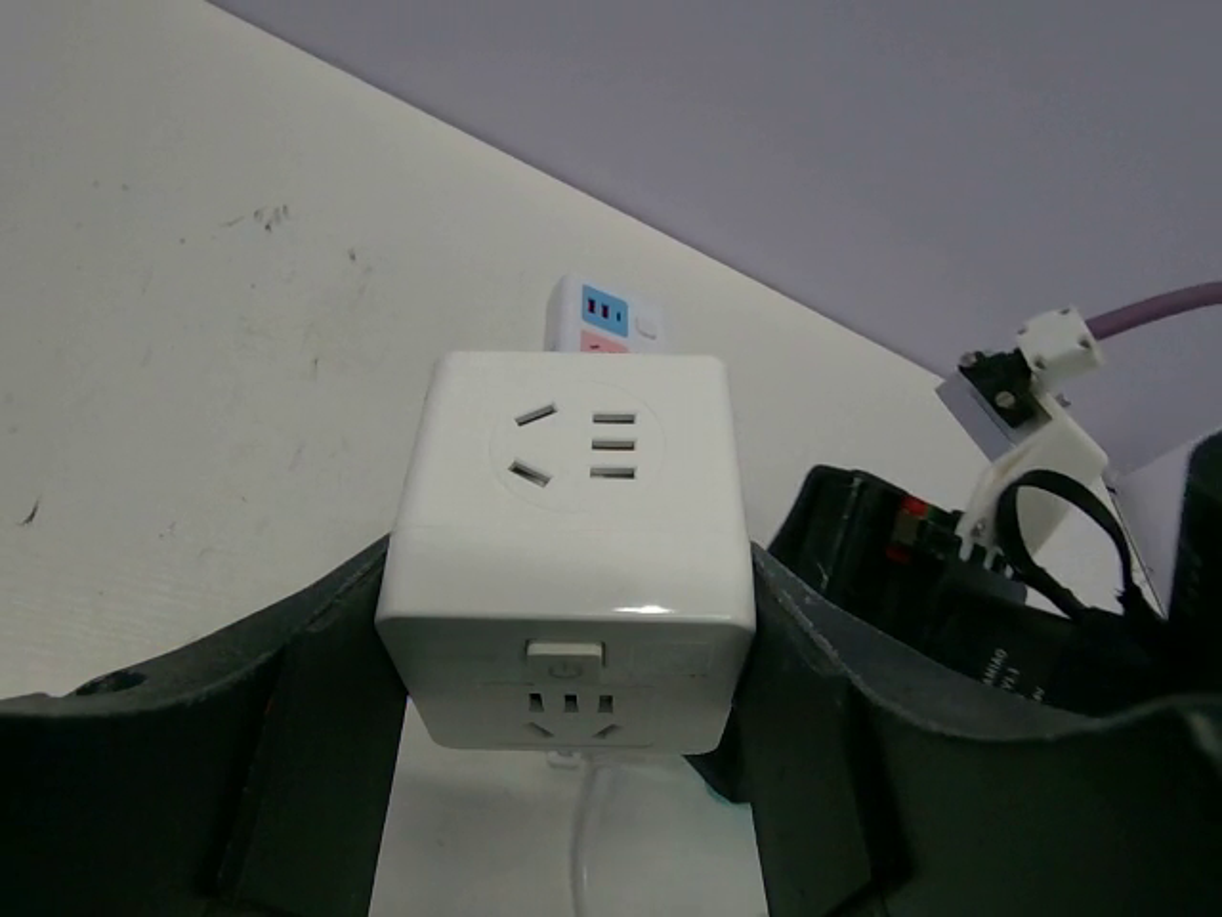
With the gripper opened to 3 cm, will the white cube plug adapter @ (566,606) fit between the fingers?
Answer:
no
